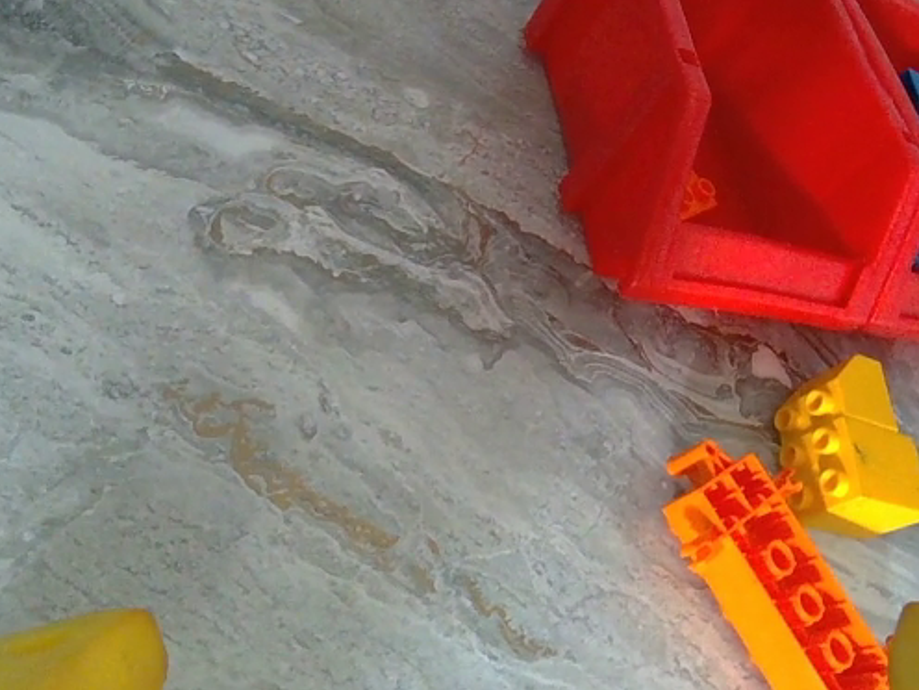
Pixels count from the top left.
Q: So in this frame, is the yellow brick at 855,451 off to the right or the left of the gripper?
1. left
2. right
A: 2
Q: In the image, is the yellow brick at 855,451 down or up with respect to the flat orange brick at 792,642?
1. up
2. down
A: 1
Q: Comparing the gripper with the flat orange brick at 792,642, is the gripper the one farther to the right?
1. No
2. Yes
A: 1
